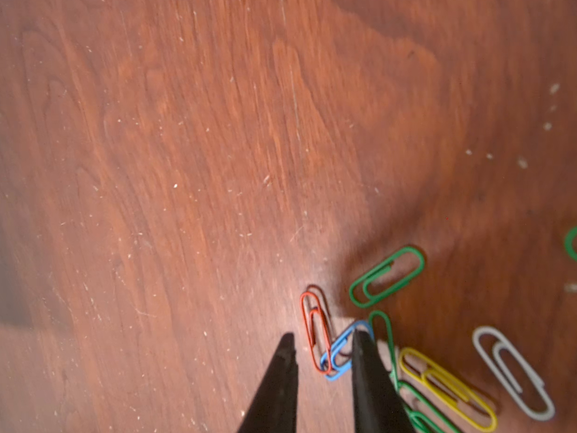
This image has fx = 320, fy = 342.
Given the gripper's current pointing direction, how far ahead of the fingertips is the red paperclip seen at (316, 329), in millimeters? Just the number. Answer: 13
